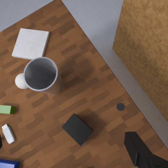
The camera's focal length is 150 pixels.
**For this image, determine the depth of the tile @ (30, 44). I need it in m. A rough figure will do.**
about 0.43 meters

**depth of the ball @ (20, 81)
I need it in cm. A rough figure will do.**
about 37 centimeters

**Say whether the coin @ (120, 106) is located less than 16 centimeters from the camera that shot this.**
no

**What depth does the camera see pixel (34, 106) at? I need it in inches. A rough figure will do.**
about 15 inches

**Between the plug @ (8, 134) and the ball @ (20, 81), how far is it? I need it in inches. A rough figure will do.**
about 5 inches

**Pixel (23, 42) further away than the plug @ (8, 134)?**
yes

